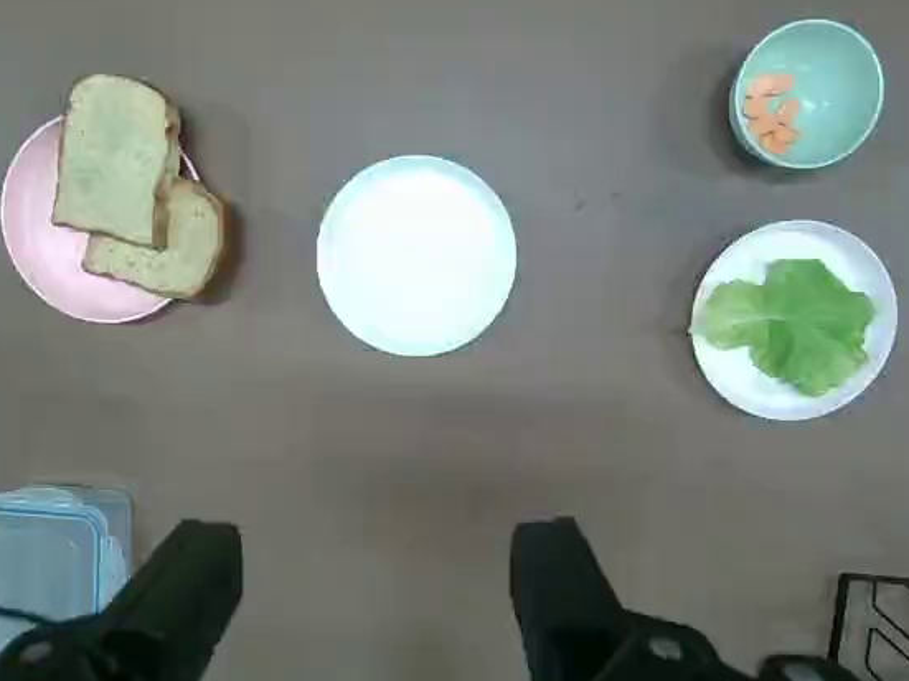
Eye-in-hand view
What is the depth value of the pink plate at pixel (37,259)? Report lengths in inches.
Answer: 24.2
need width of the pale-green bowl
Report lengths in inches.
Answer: 5.0
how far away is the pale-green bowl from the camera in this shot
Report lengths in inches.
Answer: 21.3
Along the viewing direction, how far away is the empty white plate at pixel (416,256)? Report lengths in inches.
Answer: 23.6
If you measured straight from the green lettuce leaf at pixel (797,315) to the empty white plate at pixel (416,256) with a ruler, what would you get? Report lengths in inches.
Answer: 14.0
